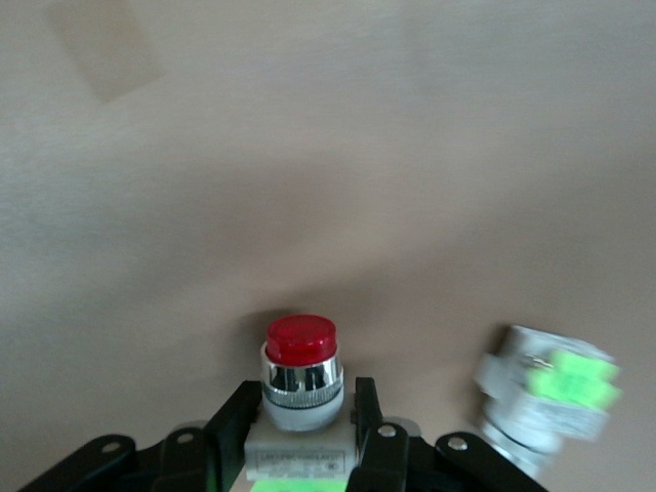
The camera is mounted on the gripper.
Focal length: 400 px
The estimated distance from the red button at (300, 371) to the spot at (16, 416) is 12.0 centimetres.
The depth of the red button at (300, 371) is 12.3 centimetres.
The Euclidean distance from the spot at (484, 239) to the spot at (522, 255) measures 1.9 centimetres.
The scene depth at the spot at (591, 135) is 15.0 centimetres.
The spot at (16, 416) sits 15.4 centimetres from the camera.
